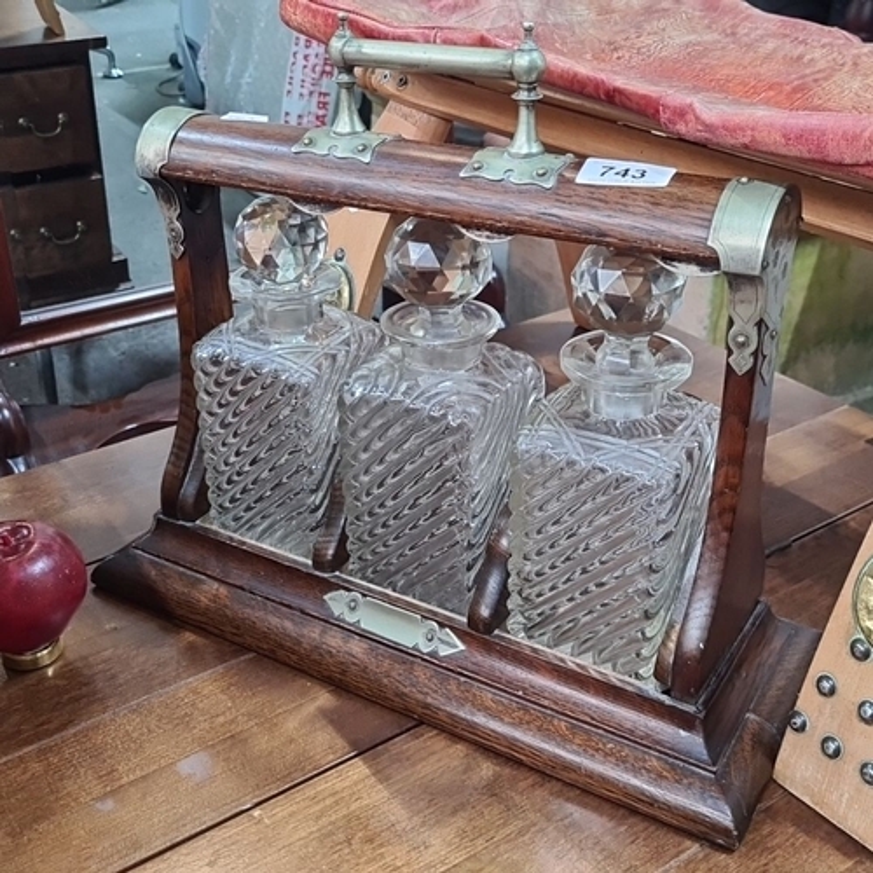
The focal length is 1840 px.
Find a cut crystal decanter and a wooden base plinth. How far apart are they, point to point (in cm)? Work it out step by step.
Cut crystal decanter: at (611, 477), depth ≈ 94.3 cm
Wooden base plinth: at (496, 680), depth ≈ 98.5 cm
Difference in the image plane ≈ 12.4 cm
Depth difference = 98.5 − 94.3 = 4.2 cm
Total distance = √(difference in the image plane² + depth difference²) = √(12.4² + 4.2²) = 13.1 cm
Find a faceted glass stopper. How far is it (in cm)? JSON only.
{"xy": [625, 292], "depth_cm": 91.7}
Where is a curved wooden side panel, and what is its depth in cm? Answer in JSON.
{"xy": [737, 468], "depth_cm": 91.8}
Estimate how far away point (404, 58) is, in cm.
94.6
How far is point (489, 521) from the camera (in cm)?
102.7
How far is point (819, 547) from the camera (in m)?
1.176
